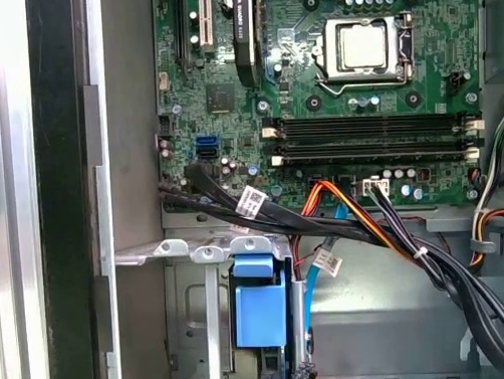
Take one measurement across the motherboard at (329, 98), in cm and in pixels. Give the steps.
True size ≈ 24.3 cm
Opposite edges: (158, 98), (479, 98)
Size in pixels = 479 − 158 = 321 px
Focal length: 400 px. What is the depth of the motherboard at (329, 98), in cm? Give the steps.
Distance from the camera = focal length × true size / size in pixels = 400 × 24.3 / 321 = 30.3 cm
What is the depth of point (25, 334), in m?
0.339
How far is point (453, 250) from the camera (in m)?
0.314
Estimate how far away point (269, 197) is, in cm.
30.4
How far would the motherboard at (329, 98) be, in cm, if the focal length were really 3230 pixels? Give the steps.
Distance from the camera = focal length × true size / size in pixels = 3230 × 24.3 / 321 = 244.5 cm
